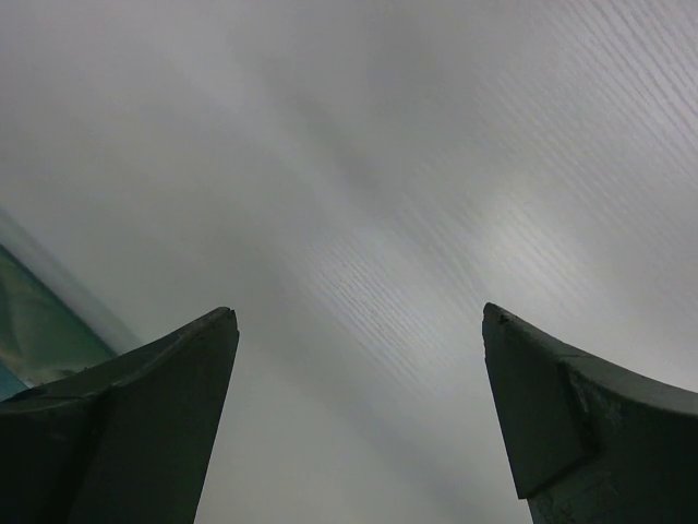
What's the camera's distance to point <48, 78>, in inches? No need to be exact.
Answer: 9
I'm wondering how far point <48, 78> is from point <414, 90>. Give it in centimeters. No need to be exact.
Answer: 21
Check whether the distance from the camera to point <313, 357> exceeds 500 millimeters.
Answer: nope
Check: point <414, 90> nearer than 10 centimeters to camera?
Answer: nope
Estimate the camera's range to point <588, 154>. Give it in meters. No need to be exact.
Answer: 0.20
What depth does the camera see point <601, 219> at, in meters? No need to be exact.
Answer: 0.21
